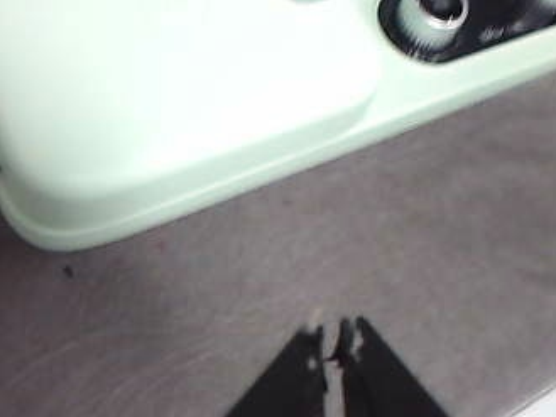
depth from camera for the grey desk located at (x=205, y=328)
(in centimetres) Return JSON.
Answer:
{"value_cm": 36.3}
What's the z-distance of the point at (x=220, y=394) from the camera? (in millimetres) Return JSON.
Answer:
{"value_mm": 354}
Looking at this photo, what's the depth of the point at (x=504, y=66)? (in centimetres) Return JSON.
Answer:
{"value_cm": 39.4}
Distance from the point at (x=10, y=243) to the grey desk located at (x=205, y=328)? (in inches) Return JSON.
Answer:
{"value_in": 3.7}
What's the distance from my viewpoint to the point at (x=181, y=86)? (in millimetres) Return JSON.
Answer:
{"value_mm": 307}
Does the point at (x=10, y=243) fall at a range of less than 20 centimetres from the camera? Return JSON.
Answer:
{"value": false}
